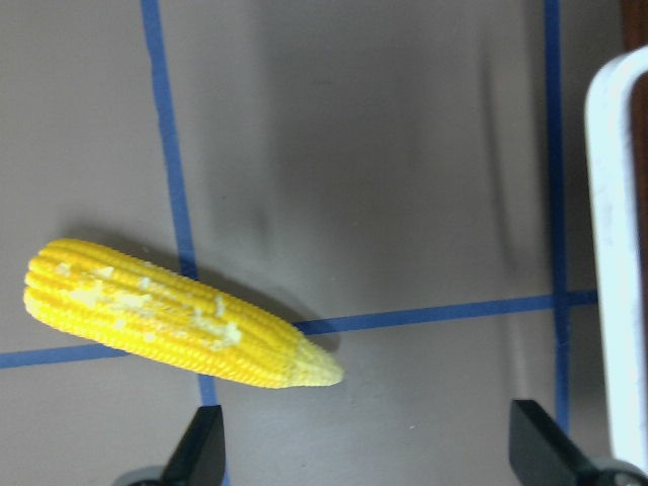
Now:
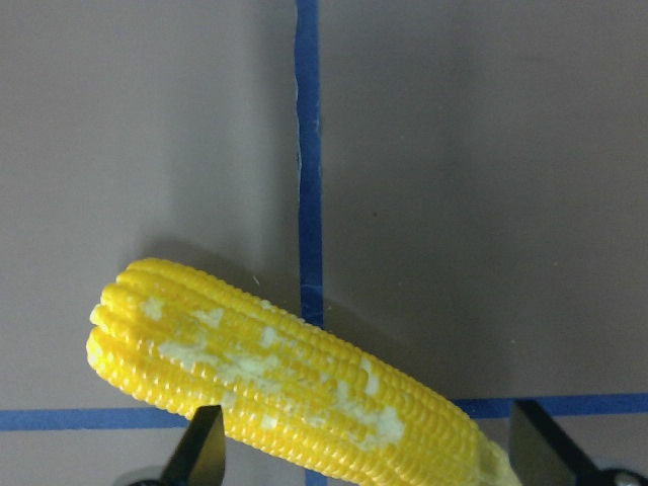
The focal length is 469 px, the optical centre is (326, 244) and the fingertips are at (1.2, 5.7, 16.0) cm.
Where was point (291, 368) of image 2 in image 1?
[161, 302]
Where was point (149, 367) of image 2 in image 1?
[65, 307]
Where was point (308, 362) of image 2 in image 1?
[173, 297]
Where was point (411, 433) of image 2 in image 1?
[246, 338]
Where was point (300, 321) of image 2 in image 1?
[173, 273]
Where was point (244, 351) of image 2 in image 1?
[128, 293]
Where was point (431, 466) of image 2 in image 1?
[262, 358]
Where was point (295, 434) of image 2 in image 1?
[167, 344]
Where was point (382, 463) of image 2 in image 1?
[228, 358]
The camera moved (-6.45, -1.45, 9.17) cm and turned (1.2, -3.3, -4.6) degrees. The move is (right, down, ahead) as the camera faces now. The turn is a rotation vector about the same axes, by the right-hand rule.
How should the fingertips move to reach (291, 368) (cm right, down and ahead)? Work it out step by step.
Same point in image 1: (161, 302)
Lens distortion: small
Corrected for the turn = (161, 302) rotated by (-1.2, 3.3, 4.6) degrees = (186, 299)
Parallax in x = 186 - 291 = -105 px
Pixels from centre = 186 - 326 = -140 px
Depth = (focal length * move right - pixels from centre * move ahead) / parallax = (469 * (-6.45) - (-140) * 9.17) / (-105) = (-3025.05 - (-1283.8)) / (-105) = -1741.25 / (-105) = 16.6 cm
Right of the camera = (x - centre x) * depth / focal length = (291 - 326) * 16.6 / 469 = -1.2 cm
Down from the camera = (y - centre y) * depth / focal length = (368 - 244) * 16.6 / 469 = 4.4 cm
Offset = (right, down, depth) - fingertips = (-1.2, 4.4, 16.6) - (1.2, 5.7, 16.0) = (-2.4, -1.3, 0.6) cm
Between the fingers? maybe
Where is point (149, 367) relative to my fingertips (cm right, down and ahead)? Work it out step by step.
Same point in image 1: (65, 307)
Lens distortion: small
Corrected for the turn = (65, 307) rotated by (-1.2, 3.3, 4.6) degrees = (94, 295)
Parallax in y = 295 - 367 = -72 px
Pixels from centre = 295 - 244 = 51 px
Depth = (focal length * move down - pixels from centre * move ahead) / parallax = (469 * (-1.45) - 51 * 9.17) / (-72) = (-680.05 - 467.67) / (-72) = -1147.72 / (-72) = 15.9 cm
Right of the camera = (x - centre x) * depth / focal length = (149 - 326) * 15.9 / 469 = -6.0 cm
Down from the camera = (y - centre y) * depth / focal length = (367 - 244) * 15.9 / 469 = 4.2 cm
Offset = (right, down, depth) - fingertips = (-6.0, 4.2, 15.9) - (1.2, 5.7, 16.0) = (-7.2, -1.5, -0.1) cm
Between the fingers? no
